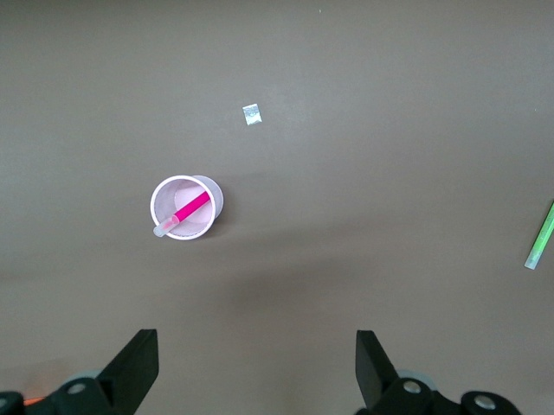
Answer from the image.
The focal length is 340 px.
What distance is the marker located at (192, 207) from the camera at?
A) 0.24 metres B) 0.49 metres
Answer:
B
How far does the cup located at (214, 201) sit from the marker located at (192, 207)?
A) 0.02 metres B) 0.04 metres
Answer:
B
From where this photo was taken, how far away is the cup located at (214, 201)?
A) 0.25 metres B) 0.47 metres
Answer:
B
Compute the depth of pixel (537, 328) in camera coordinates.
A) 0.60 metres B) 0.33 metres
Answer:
A
